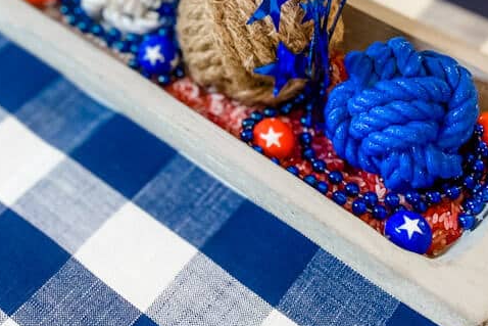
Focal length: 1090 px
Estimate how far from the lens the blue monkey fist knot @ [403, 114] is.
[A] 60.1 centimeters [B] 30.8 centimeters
[A] 60.1 centimeters

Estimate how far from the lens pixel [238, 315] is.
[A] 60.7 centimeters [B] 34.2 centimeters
[A] 60.7 centimeters

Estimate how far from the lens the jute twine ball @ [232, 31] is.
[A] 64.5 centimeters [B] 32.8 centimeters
[A] 64.5 centimeters

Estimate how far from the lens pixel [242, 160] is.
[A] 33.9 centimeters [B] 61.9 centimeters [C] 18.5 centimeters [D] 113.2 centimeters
[B] 61.9 centimeters

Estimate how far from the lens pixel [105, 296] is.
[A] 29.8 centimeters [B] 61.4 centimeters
[B] 61.4 centimeters

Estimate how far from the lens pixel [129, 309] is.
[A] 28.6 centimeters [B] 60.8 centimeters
[B] 60.8 centimeters

